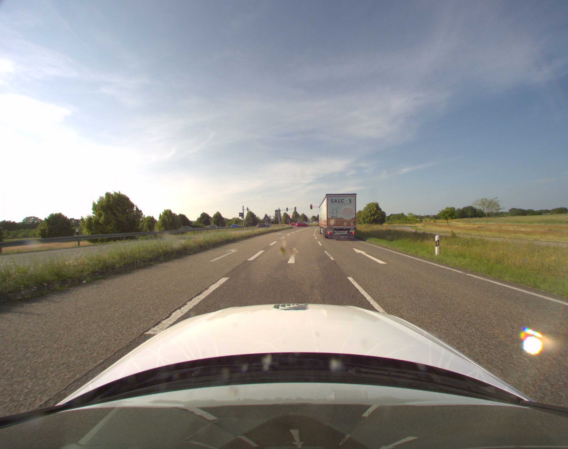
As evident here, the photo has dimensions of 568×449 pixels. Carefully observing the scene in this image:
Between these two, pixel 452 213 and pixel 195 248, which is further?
pixel 452 213

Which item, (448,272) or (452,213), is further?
(452,213)

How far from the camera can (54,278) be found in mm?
5292

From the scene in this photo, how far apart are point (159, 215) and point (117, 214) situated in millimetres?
19791

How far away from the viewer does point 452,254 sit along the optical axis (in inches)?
366

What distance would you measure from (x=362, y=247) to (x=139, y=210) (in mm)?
25652

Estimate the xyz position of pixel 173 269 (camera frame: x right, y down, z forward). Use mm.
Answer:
(-3850, 1535, 7140)

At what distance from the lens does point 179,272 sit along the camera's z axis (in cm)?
681

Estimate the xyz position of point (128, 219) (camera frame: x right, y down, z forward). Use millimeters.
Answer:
(-17456, -456, 23254)

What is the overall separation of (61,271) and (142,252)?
3125mm

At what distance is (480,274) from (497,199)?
3041 cm

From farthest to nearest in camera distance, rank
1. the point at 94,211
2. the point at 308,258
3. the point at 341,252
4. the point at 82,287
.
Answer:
the point at 94,211, the point at 341,252, the point at 308,258, the point at 82,287

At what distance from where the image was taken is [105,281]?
573 cm

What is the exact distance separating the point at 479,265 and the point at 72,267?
12274mm

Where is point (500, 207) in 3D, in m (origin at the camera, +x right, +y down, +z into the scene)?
(26.79, -1.97, 26.77)

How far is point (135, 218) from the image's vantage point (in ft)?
77.7

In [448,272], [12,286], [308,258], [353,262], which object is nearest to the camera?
[12,286]

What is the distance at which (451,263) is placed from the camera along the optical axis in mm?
7681

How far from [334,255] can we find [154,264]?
24.5ft

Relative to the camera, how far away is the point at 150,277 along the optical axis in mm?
6240

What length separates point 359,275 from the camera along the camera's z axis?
609 cm

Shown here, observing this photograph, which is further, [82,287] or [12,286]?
[82,287]

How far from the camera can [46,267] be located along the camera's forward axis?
18.9 feet
